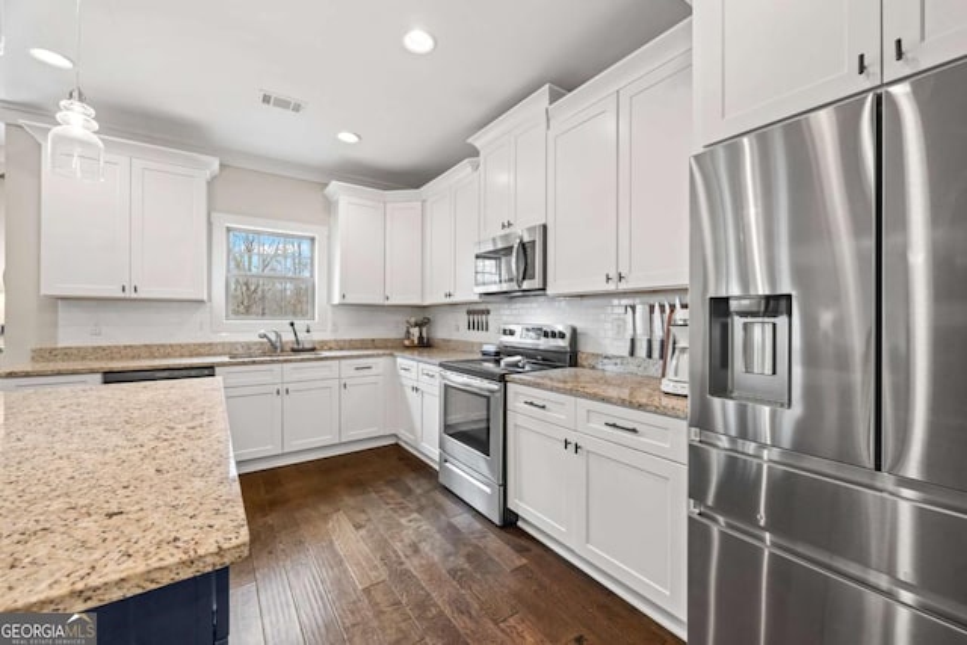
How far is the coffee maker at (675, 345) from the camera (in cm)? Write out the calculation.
Edge pixels: (679, 305), (674, 395)
Actual size ≈ 39.6 cm
Size in pixels = √((679 − 674)² + (395 − 305)²) = 90 px
Focal length ≈ 400 px
Distance = focal length × actual size ÷ size in pixels = 400 × 39.6 ÷ 90 = 176.0 cm
